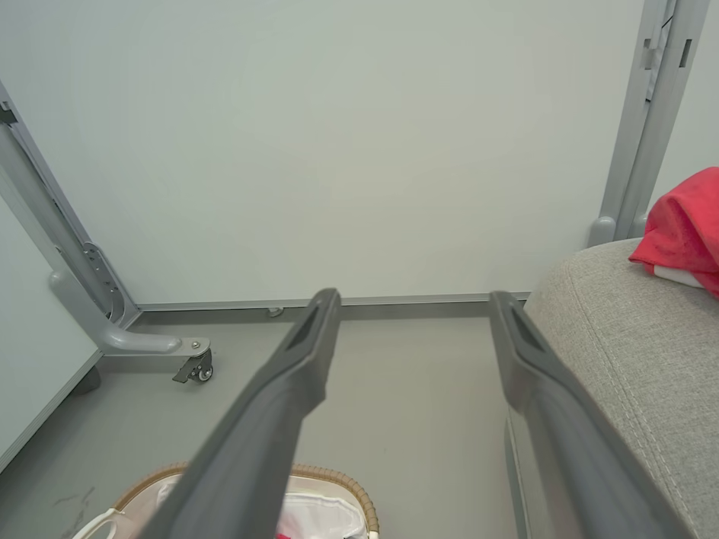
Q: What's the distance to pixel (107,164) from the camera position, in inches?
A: Roughly 27.0 in.
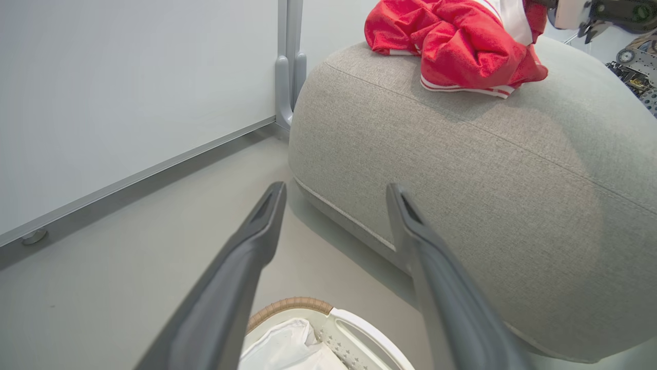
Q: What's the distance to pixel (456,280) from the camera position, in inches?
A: Roughly 2.6 in.
